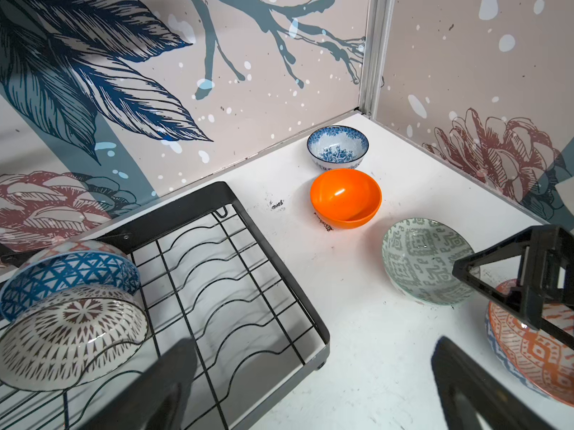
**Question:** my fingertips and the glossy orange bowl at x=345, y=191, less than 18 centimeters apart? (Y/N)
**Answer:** N

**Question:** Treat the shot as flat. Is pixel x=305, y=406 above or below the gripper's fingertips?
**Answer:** Pixel x=305, y=406 appears below the gripper's fingertips in the shot.

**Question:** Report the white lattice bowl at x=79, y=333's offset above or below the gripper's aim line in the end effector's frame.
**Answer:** The TCP, moving up or down in the tool frame to center on the white lattice bowl at x=79, y=333, needs to go 0.158 meters down.

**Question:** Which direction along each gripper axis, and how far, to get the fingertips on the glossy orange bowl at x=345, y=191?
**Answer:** Go 0.059 meters to the right, 0.074 meters down and 0.324 meters forward.

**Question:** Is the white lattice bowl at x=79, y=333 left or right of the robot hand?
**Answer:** It's left for the white lattice bowl at x=79, y=333.

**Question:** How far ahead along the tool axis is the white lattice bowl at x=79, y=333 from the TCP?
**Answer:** Looks like 0.127 meters.

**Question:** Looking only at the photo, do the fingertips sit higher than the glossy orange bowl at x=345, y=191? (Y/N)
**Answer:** N.

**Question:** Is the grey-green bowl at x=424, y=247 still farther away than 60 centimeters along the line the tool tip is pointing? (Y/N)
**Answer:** N

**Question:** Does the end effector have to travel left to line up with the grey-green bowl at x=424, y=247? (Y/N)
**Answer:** N

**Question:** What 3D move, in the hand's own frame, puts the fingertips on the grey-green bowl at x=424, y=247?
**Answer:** In the gripper's own frame, the offset from the fingertips to the grey-green bowl at x=424, y=247 is 0.168 meters to the right, 0.121 meters down and 0.236 meters forward.

